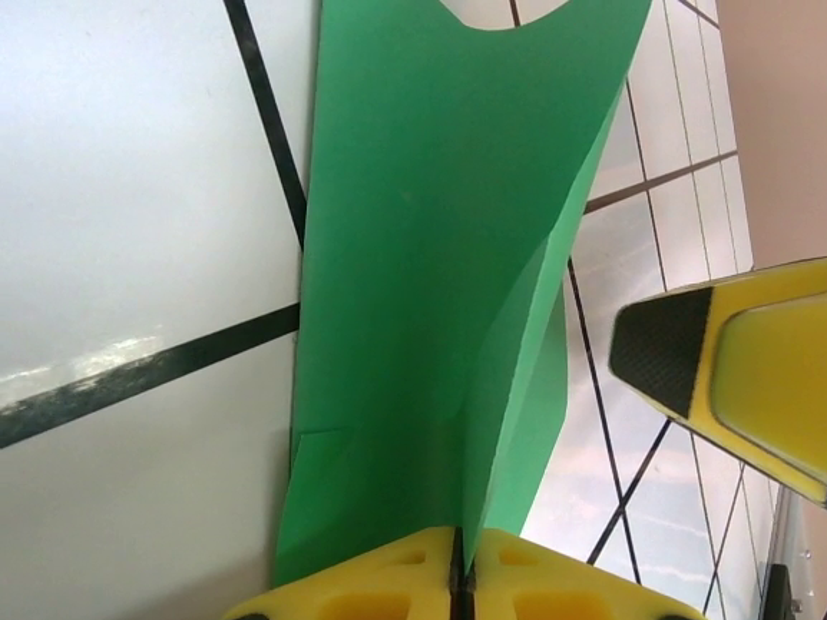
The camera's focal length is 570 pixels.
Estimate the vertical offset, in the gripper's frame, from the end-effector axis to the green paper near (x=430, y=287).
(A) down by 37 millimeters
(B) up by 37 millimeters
B
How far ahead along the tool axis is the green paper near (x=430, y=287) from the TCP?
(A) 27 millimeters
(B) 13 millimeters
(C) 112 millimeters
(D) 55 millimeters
A
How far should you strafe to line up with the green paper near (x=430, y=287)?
Left by 6 millimeters.
